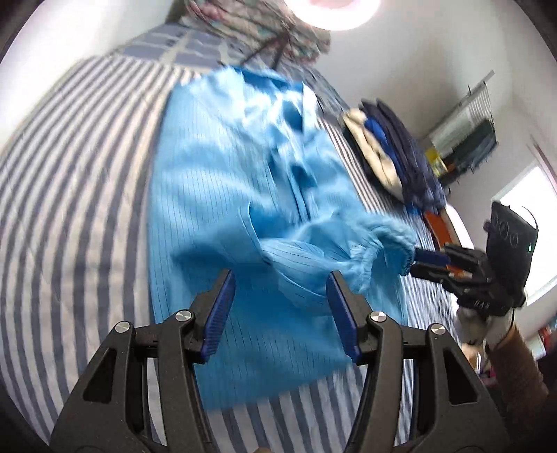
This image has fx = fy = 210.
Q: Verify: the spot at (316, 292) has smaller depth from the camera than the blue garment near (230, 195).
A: yes
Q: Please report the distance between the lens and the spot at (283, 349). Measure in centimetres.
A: The spot at (283, 349) sits about 15.9 cm away.
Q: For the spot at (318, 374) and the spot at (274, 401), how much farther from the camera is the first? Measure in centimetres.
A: 2.6 cm farther.
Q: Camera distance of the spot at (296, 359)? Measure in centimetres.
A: I'd estimate 16.1 cm.
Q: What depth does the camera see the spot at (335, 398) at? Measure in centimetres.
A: Roughly 16.3 cm.
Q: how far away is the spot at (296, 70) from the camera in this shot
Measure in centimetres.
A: 90.2 cm, roughly.
